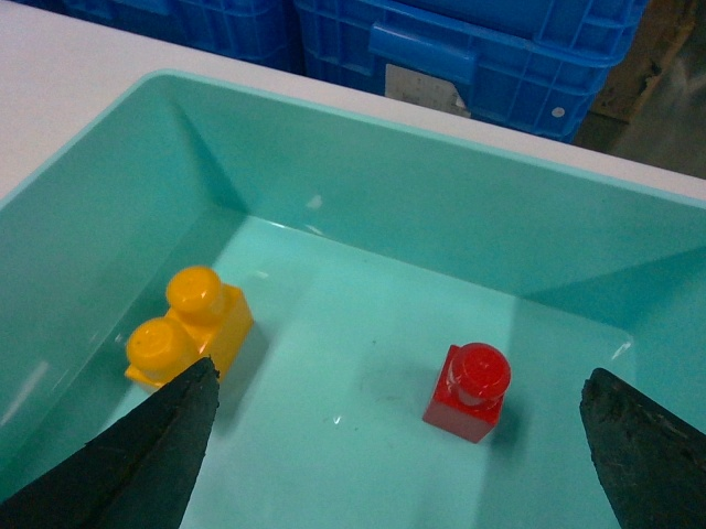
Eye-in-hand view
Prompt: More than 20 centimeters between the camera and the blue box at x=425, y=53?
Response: yes

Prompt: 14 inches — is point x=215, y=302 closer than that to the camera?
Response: yes

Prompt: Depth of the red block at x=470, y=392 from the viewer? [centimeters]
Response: 19.2 centimeters

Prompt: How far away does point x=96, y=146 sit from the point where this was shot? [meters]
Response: 0.220 meters

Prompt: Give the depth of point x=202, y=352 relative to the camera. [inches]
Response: 8.5 inches

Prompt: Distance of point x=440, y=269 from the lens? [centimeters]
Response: 28.6 centimeters

